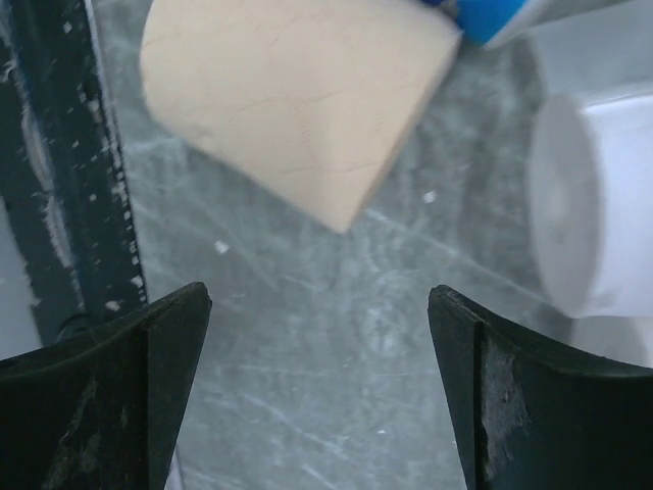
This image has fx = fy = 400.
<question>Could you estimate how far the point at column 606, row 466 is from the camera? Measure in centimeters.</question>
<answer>6.1 cm</answer>
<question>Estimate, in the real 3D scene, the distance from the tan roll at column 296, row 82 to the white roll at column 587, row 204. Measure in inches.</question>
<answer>4.9 in</answer>
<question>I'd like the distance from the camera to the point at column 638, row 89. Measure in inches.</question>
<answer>5.9 in</answer>
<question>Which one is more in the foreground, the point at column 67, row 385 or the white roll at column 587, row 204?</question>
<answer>the point at column 67, row 385</answer>
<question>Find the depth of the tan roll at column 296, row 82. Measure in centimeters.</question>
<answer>14.4 cm</answer>
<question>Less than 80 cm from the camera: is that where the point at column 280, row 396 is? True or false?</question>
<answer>true</answer>
